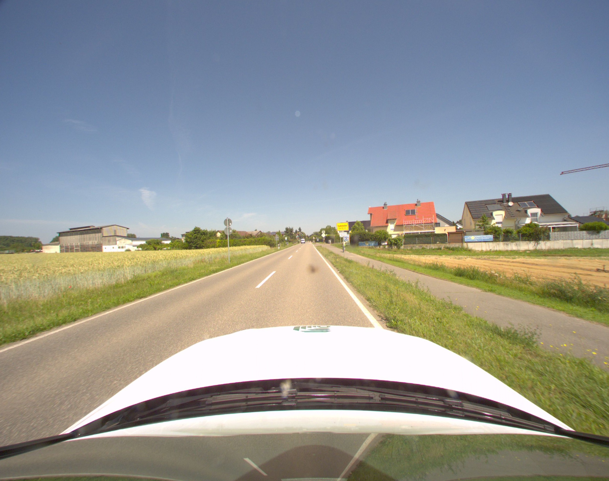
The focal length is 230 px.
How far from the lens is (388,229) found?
53.7 m

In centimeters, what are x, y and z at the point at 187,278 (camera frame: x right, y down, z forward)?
(-538, 171, 1013)

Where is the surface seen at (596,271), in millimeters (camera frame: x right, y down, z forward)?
(17758, 1994, 14081)

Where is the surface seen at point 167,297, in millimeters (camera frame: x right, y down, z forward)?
(-4282, 1733, 6902)

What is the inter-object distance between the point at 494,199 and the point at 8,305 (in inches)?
2676

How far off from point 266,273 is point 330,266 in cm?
408

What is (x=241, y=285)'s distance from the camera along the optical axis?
27.2ft

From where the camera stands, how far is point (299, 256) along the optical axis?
73.0ft

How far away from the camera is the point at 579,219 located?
4124 cm

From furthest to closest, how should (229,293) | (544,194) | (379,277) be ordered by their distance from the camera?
(544,194)
(379,277)
(229,293)

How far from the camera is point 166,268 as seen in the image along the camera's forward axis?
12.0m

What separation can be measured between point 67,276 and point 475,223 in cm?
6013

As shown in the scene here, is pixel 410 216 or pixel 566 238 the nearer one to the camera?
pixel 566 238

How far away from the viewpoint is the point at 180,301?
20.3ft

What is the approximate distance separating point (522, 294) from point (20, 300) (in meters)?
14.4

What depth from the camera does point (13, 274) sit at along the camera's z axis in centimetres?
787

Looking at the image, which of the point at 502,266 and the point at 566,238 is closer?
the point at 502,266

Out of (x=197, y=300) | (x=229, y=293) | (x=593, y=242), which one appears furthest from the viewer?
(x=593, y=242)

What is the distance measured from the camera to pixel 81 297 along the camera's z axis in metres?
7.00

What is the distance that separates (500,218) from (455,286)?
50.8 m

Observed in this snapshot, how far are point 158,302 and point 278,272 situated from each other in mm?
5527

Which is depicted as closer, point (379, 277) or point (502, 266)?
point (379, 277)

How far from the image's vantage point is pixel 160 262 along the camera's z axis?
41.5ft
